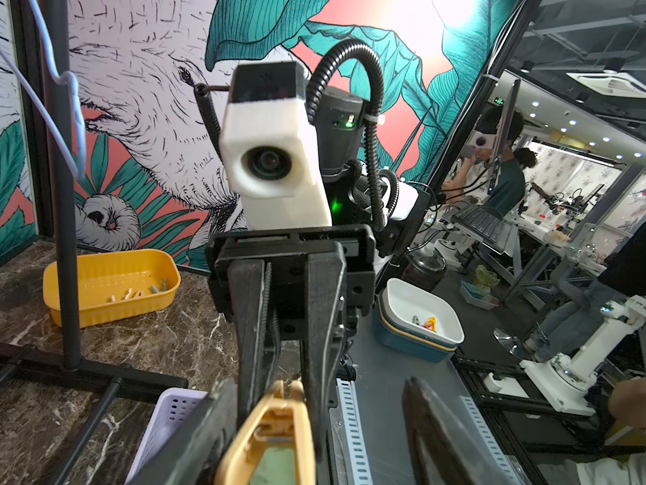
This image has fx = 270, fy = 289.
Comparing the surface at (339,246) and the surface at (79,394), the more distant object is the surface at (79,394).
Relative to the camera, the surface at (355,240) sits at a depth of 17 cm.
Between the surface at (145,60) and the surface at (420,144), the object deeper in the scene is the surface at (420,144).
In the comparison between the surface at (225,191) and the surface at (42,379), the closer to the camera is the surface at (42,379).
